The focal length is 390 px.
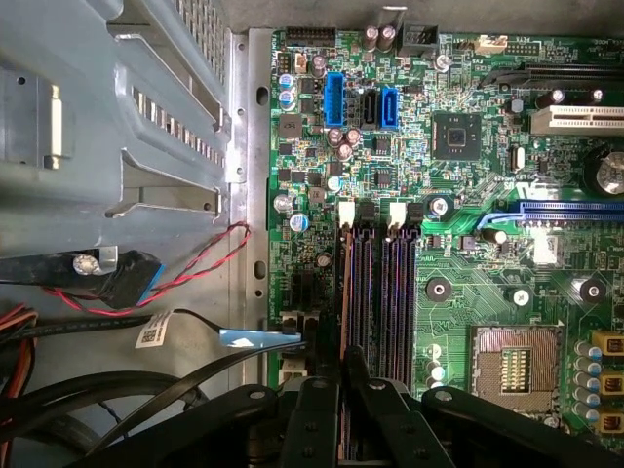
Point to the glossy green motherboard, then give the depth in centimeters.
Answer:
[390, 136], 17.7 centimeters

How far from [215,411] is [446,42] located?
178 mm

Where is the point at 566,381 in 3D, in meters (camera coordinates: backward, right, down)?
(-0.184, 0.122, 0.069)

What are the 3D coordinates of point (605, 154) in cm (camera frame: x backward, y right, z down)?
(-17.3, 13.3, -3.8)

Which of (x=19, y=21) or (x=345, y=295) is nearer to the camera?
(x=19, y=21)

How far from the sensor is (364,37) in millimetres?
171

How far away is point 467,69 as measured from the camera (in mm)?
176

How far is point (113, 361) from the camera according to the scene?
189 millimetres

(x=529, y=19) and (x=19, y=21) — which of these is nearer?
(x=19, y=21)

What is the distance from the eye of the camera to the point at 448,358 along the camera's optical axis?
18.2 cm

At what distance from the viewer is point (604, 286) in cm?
18.1

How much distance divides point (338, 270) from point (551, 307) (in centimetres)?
10.5

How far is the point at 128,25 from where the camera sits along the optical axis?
3.12 inches

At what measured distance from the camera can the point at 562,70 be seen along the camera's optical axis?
0.17m

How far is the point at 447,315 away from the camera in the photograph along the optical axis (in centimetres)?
18.1

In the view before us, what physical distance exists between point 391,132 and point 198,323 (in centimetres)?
13.0

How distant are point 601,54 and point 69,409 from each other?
27.1cm

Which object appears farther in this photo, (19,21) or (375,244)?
(375,244)
